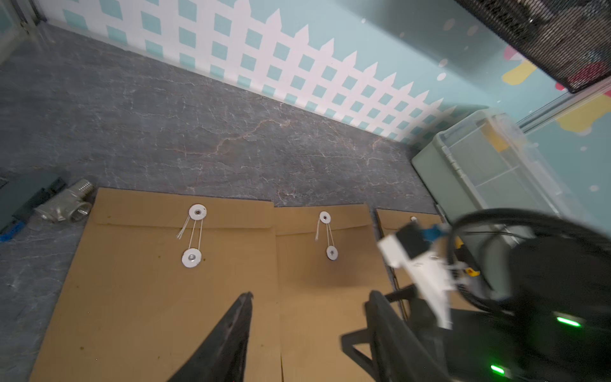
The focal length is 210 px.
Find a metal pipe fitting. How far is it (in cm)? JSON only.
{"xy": [66, 204], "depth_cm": 26.9}
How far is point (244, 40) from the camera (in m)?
0.43
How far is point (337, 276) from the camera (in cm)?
40.1
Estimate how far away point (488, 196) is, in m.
0.58
